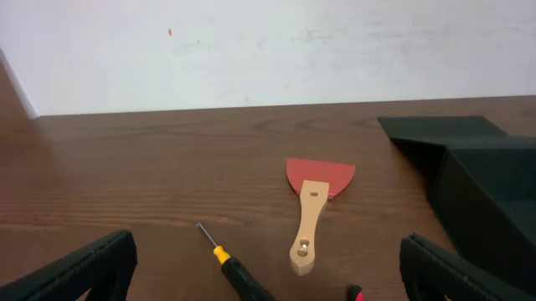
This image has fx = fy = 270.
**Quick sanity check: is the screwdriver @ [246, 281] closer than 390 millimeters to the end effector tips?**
Yes

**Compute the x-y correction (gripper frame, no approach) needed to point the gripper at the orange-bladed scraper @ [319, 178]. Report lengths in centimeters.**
To line the gripper up with the orange-bladed scraper @ [319, 178] in its own frame, it should move 6.6 centimeters to the right and 12.0 centimeters down.

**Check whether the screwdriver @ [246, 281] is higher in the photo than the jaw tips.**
No.

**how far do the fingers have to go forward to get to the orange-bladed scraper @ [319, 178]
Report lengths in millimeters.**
The orange-bladed scraper @ [319, 178] lies ahead of the gripper tips, along the gripper axis, by 240 millimeters.

